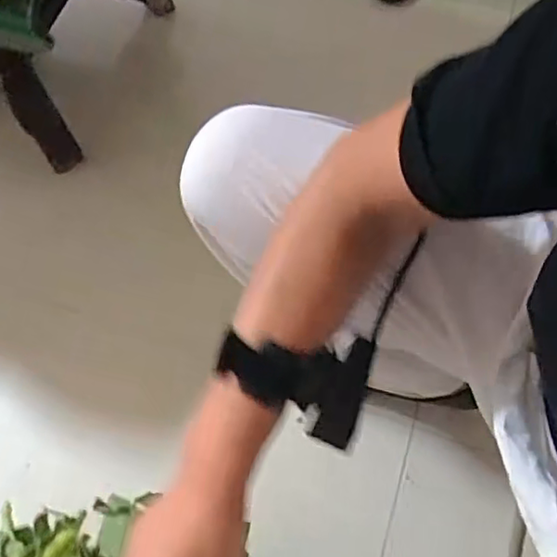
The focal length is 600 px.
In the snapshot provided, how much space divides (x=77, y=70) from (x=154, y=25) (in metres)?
0.173

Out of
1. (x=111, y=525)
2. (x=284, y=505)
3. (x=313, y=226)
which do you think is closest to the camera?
(x=313, y=226)

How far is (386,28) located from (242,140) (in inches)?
36.83

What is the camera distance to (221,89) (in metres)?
1.271

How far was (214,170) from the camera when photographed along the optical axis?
0.418 meters

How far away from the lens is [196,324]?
2.979 ft

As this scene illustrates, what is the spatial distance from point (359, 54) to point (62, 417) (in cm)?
93.0

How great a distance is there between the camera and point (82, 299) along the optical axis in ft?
3.055

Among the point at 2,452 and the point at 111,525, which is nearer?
the point at 111,525

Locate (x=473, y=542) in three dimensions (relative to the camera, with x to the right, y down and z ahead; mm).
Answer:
(222, 297, 705)

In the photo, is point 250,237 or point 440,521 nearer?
point 250,237

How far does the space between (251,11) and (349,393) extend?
1028 millimetres

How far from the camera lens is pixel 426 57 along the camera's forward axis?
4.081 feet

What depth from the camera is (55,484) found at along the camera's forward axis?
747 millimetres

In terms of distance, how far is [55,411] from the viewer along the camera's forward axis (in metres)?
0.775

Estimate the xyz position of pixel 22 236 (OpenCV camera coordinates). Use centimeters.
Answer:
(-39.4, -6.8, 93.7)

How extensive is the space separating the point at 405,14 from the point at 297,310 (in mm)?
1040

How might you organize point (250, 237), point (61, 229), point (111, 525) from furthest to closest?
point (61, 229) > point (111, 525) > point (250, 237)

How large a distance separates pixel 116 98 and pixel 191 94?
0.155 metres

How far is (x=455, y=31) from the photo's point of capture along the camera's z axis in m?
1.205

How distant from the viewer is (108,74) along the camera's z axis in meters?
1.168

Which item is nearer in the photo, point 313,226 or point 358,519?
point 313,226

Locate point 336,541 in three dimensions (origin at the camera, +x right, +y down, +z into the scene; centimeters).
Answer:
(6.6, 28.8, 69.3)
